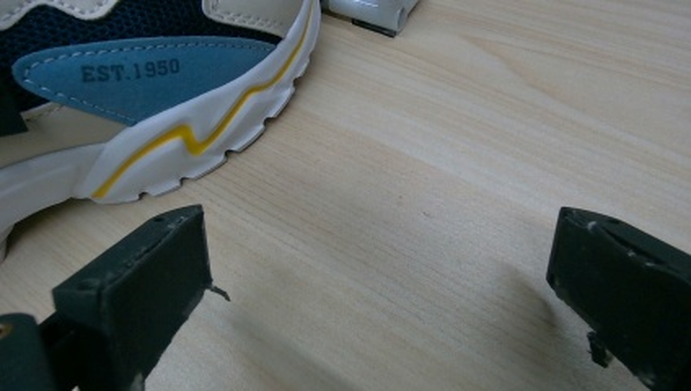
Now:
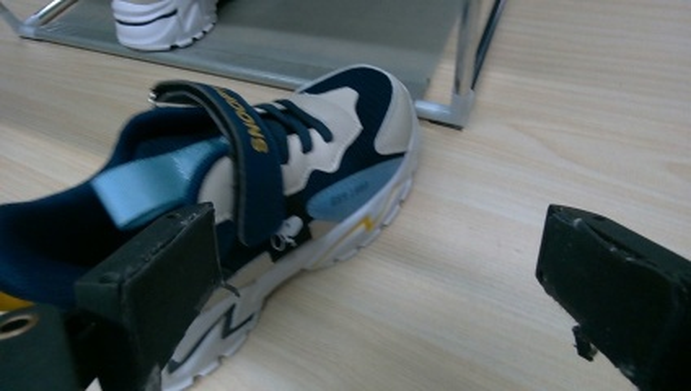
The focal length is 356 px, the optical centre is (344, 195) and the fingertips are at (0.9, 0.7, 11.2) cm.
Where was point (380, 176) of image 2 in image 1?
[211, 60]
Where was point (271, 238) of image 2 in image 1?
out of view
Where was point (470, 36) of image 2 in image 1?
out of view
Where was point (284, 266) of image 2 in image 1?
[6, 182]
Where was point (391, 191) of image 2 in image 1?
[243, 95]
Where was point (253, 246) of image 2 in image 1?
out of view
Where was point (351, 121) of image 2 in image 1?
out of view
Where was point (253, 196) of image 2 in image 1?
out of view
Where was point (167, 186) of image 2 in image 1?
out of view
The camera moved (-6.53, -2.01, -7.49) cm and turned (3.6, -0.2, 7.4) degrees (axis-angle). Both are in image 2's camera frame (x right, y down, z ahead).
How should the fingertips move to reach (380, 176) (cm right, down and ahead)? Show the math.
In image 1: (211, 60)
Lens distortion: small
Corrected for the turn = (211, 60) rotated by (-3.6, 0.2, -7.4) degrees = (201, 103)
Parallax in x = 201 - 380 = -179 px
Pixels from centre = 201 - 344 = -143 px
Depth = (focal length · move right - pixels from centre · move ahead) / parallax = (356 · (-6.53) - (-143) · (-7.49)) / (-179) = (-2324.68 - 1071.07) / (-179) = -3395.75 / (-179) = 19.0 cm
Right of the camera = (x - centre x) · depth / focal length = (380 - 344) · 19.0 / 356 = 1.9 cm
Down from the camera = (y - centre y) · depth / focal length = (176 - 195) · 19.0 / 356 = -1.0 cm
Offset = (right, down, depth) - fingertips = (1.9, -1.0, 19.0) - (0.9, 0.7, 11.2) = (1.0, -1.7, 7.8) cm
Between the fingers? no
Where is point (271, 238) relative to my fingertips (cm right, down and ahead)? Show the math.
In image 1: out of view, so can't triangulate
Depth ≈ 15.3 cm
Right of the camera = (x - centre x) · depth / focal length = (271 - 344) · 15.3 / 356 = -3.1 cm
Down from the camera = (y - centre y) · depth / focal length = (238 - 195) · 15.3 / 356 = 1.8 cm
Offset = (right, down, depth) - fingertips = (-3.1, 1.8, 15.3) - (0.9, 0.7, 11.2) = (-4.0, 1.1, 4.1) cm
Between the fingers? no
